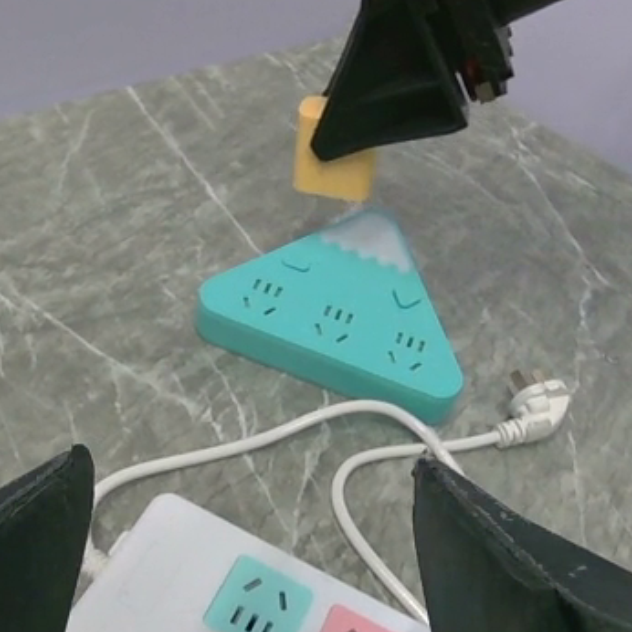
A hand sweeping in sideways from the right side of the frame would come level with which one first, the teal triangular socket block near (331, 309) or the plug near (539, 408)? the plug
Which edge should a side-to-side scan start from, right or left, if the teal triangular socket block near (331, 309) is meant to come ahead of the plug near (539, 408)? left
